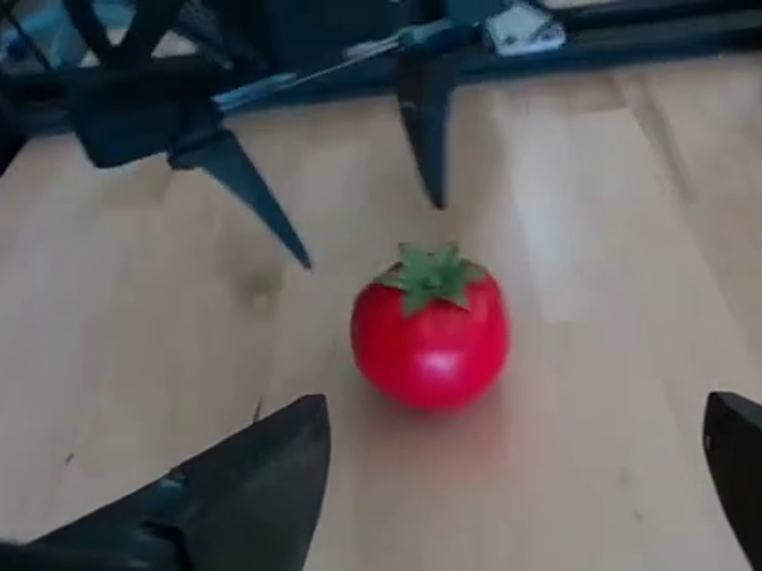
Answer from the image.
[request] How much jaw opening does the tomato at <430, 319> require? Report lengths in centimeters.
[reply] 6.5
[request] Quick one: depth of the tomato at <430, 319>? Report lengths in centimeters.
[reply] 24.1
